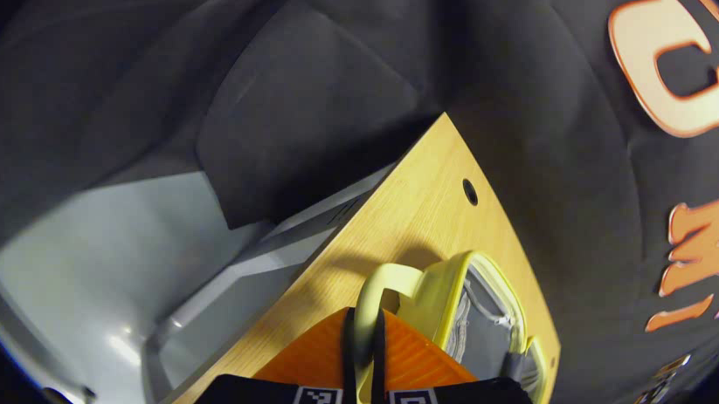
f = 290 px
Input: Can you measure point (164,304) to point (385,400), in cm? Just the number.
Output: 103.6
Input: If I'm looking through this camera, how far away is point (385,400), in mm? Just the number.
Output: 66
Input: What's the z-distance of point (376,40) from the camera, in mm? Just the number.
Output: 500
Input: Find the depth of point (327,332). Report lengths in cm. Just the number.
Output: 11.4
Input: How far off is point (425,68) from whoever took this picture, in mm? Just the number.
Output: 516
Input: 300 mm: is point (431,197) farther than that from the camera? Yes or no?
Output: Yes
